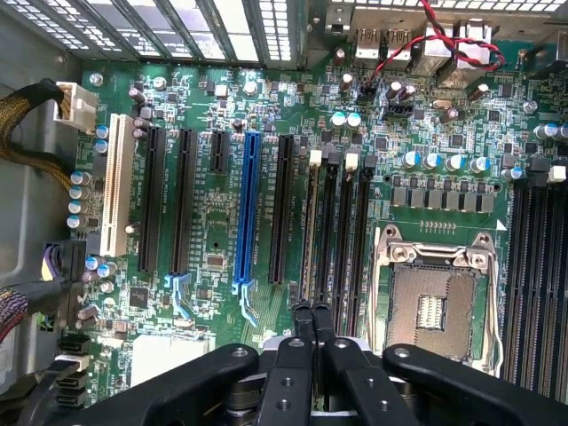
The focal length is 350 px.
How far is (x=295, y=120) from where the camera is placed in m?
0.217

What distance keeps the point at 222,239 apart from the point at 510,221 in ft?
0.579

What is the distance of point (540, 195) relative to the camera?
20.5 cm

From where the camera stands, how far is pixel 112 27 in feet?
0.597

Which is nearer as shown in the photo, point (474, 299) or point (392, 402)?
point (392, 402)

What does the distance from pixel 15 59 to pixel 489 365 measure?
0.318 meters

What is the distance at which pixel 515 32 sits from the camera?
0.624ft

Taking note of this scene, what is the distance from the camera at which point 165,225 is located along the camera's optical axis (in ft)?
0.721

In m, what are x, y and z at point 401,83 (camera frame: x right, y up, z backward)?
(0.072, 0.081, -0.212)

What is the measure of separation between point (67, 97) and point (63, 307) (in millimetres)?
122

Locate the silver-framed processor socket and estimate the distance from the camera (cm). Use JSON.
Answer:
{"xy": [439, 297], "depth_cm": 21.0}

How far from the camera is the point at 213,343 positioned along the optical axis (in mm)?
219

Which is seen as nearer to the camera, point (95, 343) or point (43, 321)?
point (43, 321)

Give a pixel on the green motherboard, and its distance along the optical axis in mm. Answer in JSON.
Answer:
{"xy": [213, 230], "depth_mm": 219}

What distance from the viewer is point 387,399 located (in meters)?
0.077

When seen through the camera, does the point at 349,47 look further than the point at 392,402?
Yes

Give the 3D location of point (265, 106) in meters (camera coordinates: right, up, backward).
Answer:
(-0.011, 0.069, -0.218)

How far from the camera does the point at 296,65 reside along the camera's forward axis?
210mm

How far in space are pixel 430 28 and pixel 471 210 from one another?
104 millimetres
